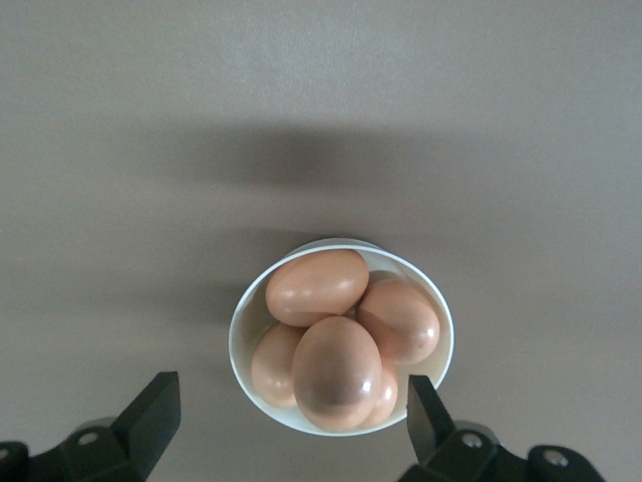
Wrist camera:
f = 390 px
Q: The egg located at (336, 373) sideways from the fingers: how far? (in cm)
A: 1.7 centimetres right
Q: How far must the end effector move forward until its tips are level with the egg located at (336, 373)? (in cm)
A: 1.1 centimetres
